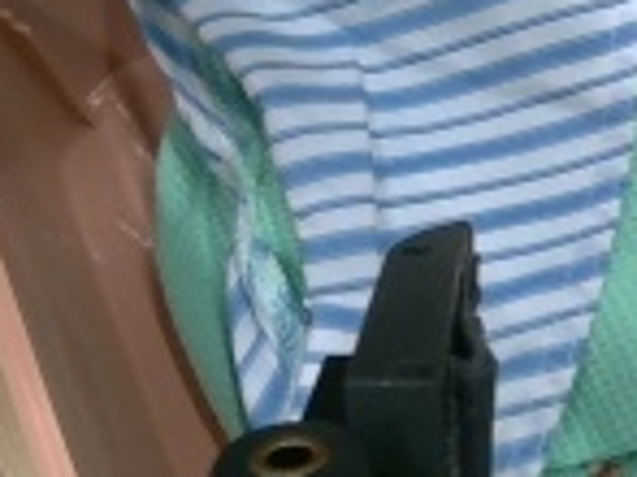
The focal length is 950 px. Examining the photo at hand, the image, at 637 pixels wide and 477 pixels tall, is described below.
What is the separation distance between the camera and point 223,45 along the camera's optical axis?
19.5 centimetres

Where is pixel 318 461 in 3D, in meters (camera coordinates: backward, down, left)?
(-0.072, 0.017, 0.000)

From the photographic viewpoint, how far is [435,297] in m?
0.09

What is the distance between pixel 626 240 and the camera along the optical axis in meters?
0.18

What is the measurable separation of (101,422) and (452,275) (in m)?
0.11

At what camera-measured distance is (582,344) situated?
176 millimetres

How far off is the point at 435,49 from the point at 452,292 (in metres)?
0.12

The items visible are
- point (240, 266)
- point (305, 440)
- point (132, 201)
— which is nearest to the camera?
point (305, 440)

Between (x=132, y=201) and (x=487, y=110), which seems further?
(x=132, y=201)

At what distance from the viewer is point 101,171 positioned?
235mm

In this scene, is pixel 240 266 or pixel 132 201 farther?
pixel 132 201

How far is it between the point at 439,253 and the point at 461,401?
0.02m

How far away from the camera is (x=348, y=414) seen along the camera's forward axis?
76 millimetres

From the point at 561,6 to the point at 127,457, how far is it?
12.4cm

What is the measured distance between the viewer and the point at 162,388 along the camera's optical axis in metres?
0.21

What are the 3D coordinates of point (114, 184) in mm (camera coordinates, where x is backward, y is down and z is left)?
(-234, -13, 46)

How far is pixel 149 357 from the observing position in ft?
0.70

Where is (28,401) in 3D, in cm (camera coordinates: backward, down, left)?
(-15.8, 2.5, 4.3)

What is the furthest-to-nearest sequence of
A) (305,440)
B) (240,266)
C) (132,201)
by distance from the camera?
(132,201), (240,266), (305,440)

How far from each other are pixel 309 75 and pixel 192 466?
0.08m

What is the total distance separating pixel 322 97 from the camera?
192 mm

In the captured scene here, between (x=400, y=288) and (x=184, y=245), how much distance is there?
129 mm

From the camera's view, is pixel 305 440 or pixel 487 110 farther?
pixel 487 110
